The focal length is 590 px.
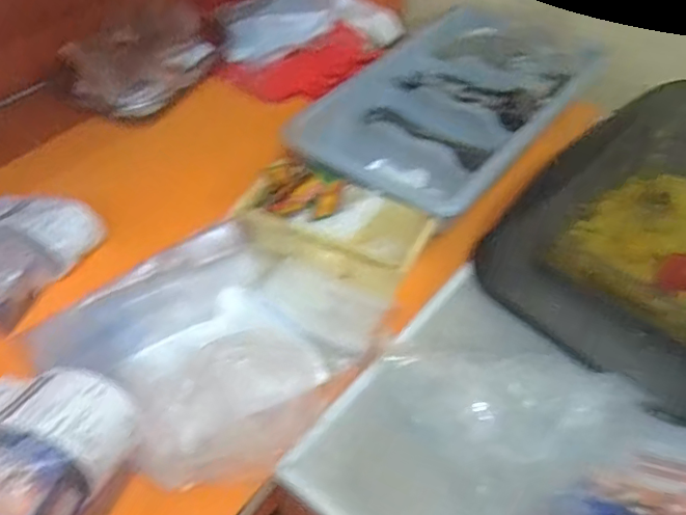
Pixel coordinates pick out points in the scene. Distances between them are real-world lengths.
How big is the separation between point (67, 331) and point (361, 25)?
736mm

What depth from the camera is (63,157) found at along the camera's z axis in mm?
942

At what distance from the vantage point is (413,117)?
2.963 ft

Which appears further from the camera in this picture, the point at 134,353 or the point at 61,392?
the point at 134,353

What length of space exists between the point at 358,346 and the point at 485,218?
0.286 metres

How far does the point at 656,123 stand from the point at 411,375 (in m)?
0.502

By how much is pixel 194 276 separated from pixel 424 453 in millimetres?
340

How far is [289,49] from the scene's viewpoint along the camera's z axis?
1.025m

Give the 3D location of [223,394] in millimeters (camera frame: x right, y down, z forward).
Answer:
(-121, 138, 584)

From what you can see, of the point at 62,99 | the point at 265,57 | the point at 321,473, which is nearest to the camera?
the point at 321,473

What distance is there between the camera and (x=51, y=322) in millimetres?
699

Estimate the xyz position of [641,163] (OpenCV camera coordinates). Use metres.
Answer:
(0.406, -0.126, 0.850)

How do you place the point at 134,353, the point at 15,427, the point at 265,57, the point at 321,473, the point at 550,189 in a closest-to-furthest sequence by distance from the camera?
the point at 15,427 < the point at 321,473 < the point at 134,353 < the point at 550,189 < the point at 265,57

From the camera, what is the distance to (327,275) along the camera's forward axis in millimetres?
731

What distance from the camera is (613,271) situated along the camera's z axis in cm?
69.3

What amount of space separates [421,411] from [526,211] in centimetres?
30.2

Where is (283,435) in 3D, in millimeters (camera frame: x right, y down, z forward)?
(-59, 176, 571)

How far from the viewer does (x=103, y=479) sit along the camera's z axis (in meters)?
0.502

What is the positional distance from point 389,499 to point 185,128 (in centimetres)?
72.1

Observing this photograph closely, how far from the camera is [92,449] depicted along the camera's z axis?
48.0 cm

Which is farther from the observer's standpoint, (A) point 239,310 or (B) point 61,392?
(A) point 239,310

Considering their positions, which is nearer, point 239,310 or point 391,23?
point 239,310

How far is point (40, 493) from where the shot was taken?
0.448 m
